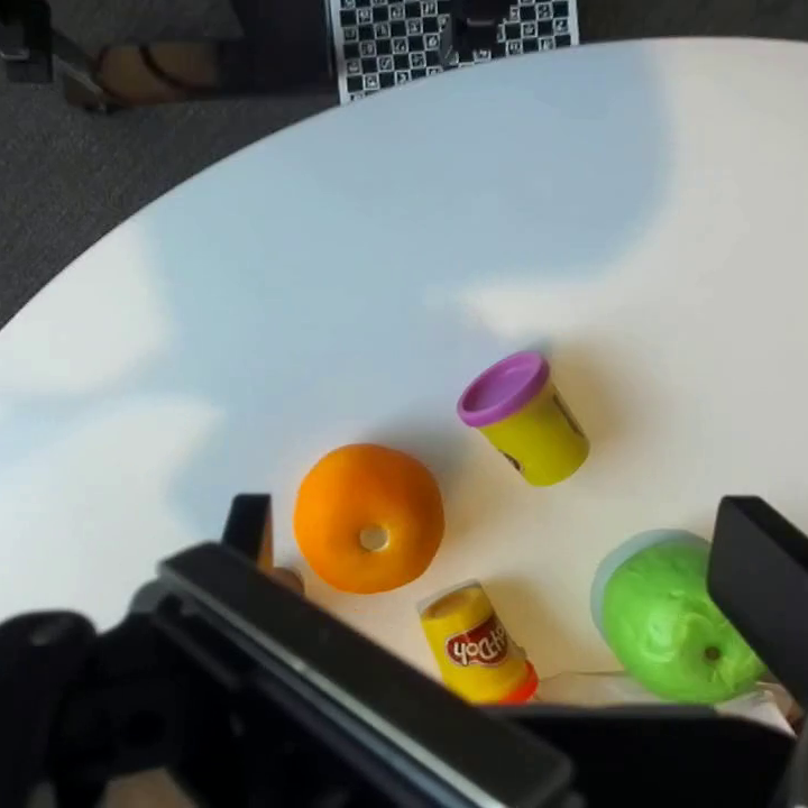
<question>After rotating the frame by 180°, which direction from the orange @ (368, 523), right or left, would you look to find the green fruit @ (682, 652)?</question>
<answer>left</answer>
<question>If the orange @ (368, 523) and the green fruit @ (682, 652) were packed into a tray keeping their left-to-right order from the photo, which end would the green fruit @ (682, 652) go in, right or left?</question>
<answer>right</answer>
